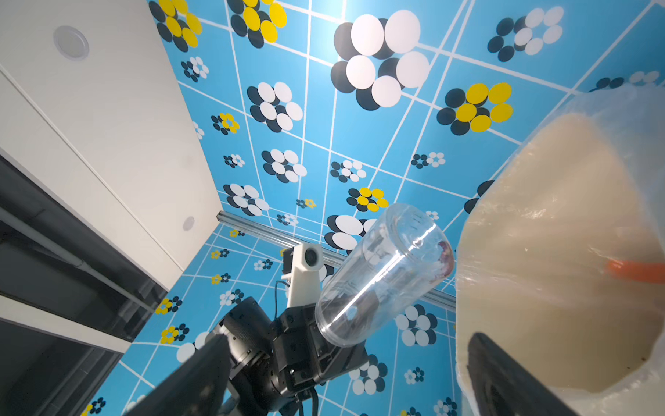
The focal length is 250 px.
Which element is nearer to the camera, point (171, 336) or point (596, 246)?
point (596, 246)

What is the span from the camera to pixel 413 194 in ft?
1.954

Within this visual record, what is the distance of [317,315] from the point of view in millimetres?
218

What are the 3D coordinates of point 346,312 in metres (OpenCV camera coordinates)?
(0.012, 0.077, 0.193)

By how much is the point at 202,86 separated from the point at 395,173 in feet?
1.636

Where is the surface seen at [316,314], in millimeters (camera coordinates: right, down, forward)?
(-13, 89, 220)

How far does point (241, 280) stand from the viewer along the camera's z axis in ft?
2.853

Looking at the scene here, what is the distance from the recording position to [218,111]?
24.89 inches

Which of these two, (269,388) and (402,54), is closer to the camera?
(269,388)

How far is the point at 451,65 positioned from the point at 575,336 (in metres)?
0.377

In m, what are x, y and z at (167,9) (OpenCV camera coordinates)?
(-0.325, -0.364, 0.497)

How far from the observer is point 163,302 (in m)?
0.823

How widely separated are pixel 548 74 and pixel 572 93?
0.050 m

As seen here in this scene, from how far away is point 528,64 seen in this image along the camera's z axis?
1.165 ft

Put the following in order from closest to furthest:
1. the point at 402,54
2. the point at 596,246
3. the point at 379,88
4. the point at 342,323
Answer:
1. the point at 342,323
2. the point at 596,246
3. the point at 402,54
4. the point at 379,88

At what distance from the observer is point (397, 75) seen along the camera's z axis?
42.8cm

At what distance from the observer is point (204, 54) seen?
538mm

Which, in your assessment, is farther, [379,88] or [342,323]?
[379,88]

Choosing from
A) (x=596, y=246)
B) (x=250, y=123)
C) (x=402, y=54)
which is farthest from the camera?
(x=250, y=123)

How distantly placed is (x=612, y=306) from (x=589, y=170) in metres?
0.150

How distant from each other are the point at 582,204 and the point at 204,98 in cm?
73.1

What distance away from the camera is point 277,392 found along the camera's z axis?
0.284 metres

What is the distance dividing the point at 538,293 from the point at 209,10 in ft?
2.190
